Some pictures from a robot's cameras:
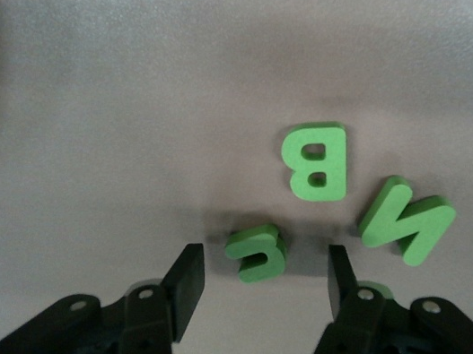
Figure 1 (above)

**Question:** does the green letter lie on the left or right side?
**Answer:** right

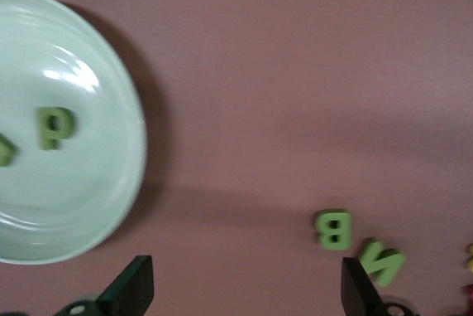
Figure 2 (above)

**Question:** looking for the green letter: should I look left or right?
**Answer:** left

